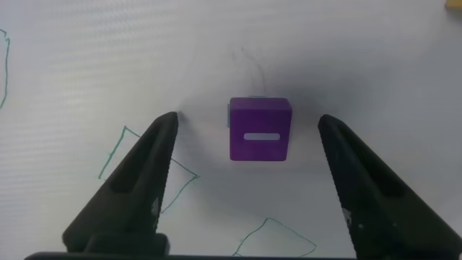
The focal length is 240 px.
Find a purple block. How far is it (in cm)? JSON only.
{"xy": [260, 115], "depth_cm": 11.1}
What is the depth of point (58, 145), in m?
0.140
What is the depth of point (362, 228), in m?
0.086
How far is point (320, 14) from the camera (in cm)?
10.3
